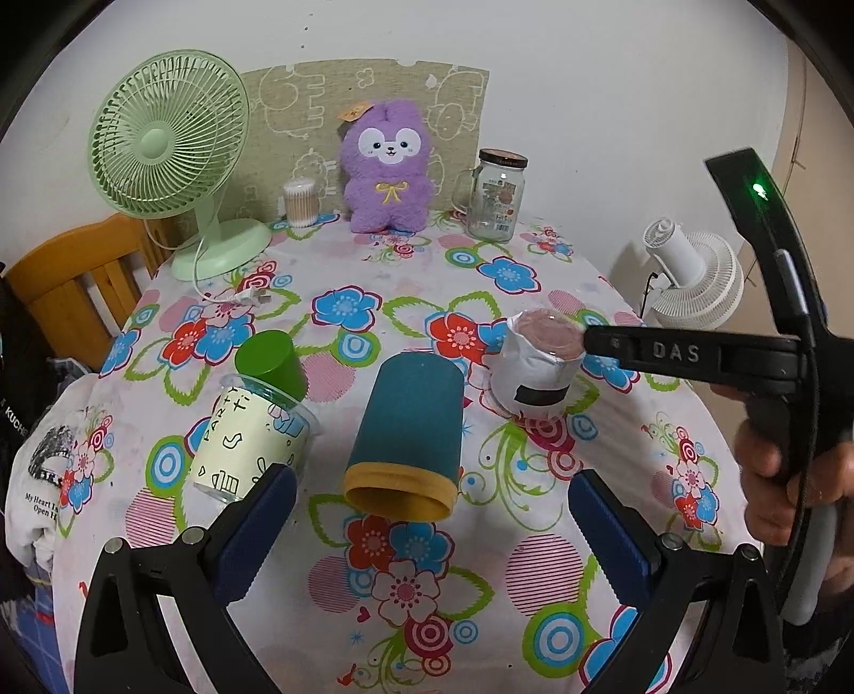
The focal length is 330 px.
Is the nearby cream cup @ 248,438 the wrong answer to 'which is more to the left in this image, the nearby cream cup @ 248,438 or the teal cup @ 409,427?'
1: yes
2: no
2: no

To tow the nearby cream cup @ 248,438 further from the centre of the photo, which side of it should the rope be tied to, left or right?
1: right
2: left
2: left

